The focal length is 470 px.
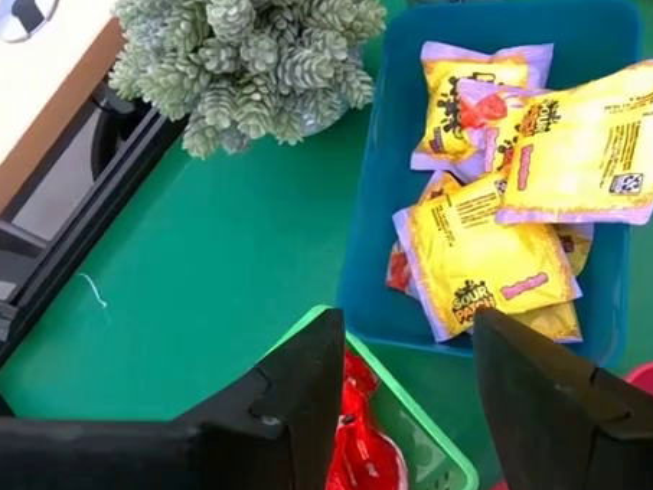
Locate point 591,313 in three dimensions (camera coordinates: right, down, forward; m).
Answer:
(0.134, 0.035, 0.228)

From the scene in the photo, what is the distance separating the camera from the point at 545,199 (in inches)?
8.80

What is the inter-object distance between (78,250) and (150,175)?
3.16 inches

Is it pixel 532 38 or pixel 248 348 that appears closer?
pixel 532 38

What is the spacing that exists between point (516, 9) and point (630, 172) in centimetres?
11.0

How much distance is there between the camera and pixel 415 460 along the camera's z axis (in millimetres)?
256

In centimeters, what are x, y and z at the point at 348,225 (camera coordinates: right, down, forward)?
(1.5, -1.3, 31.1)

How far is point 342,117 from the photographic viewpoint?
33.3cm

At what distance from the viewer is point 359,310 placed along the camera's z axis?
0.810 ft

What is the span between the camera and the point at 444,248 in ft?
0.839

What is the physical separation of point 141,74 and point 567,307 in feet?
0.835

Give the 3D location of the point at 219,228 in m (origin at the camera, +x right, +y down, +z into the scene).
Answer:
(-0.077, -0.012, 0.343)

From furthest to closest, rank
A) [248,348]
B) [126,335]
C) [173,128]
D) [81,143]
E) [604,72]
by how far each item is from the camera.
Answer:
[81,143], [173,128], [126,335], [248,348], [604,72]

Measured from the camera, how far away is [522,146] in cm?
24.1

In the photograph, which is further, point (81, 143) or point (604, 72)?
point (81, 143)

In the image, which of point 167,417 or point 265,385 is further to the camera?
point 167,417

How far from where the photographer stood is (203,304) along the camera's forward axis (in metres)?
0.331

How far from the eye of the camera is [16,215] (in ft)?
1.355

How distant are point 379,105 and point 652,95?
0.410ft

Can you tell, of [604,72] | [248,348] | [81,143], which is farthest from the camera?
[81,143]

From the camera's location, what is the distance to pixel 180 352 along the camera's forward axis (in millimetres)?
327

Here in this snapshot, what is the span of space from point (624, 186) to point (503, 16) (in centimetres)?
11.7

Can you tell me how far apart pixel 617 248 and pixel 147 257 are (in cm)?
30.7
